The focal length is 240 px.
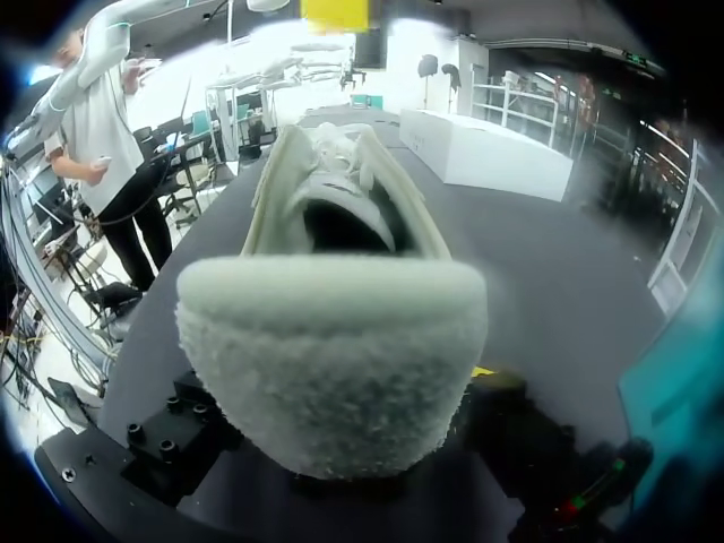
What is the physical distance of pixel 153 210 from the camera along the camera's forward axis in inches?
33.28

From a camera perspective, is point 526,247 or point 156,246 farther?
point 156,246

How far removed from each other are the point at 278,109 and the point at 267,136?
2.959 feet

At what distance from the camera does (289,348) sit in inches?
1.51

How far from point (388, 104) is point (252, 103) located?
2.353 m

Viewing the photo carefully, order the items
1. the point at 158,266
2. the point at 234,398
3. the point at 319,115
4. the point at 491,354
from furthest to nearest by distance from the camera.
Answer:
the point at 319,115, the point at 158,266, the point at 491,354, the point at 234,398

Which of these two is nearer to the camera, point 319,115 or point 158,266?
point 158,266

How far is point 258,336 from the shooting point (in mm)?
38

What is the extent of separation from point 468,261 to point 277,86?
134.13 inches

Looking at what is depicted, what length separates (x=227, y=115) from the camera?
1.502 m

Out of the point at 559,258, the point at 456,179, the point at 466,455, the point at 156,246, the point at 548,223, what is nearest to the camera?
the point at 466,455

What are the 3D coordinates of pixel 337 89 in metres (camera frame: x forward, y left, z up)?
(3.065, 0.277, 2.995)

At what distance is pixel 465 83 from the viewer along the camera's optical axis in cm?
310.7

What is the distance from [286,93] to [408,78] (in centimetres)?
216.1

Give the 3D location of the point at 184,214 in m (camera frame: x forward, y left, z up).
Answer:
(1.904, 1.701, 0.587)

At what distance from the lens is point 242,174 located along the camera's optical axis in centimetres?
40.9

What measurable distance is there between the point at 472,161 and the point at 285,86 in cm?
340.2

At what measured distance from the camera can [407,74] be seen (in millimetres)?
3086

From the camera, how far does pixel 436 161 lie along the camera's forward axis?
36.3 cm

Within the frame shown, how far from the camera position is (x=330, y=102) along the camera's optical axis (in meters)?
3.214

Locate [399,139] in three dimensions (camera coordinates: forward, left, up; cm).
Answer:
(61.3, -13.2, 39.0)

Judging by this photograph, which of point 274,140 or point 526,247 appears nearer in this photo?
point 526,247

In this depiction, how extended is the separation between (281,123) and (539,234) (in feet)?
13.937
